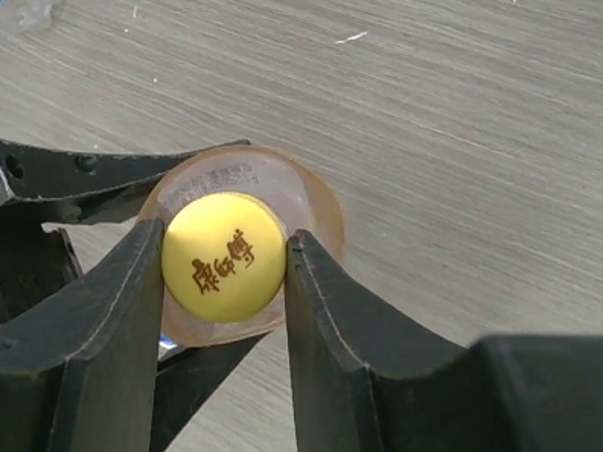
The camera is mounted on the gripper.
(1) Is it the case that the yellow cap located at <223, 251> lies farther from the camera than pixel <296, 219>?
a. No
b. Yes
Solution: a.
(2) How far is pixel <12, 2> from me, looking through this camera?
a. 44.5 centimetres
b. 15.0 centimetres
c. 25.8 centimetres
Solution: a.
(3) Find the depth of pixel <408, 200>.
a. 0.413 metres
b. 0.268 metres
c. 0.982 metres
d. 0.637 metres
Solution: a.
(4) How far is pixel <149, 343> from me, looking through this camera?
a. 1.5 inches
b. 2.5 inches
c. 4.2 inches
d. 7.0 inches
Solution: c.
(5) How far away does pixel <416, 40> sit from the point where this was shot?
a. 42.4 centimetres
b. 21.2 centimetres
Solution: a.
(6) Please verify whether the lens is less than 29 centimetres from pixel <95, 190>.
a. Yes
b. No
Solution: a.
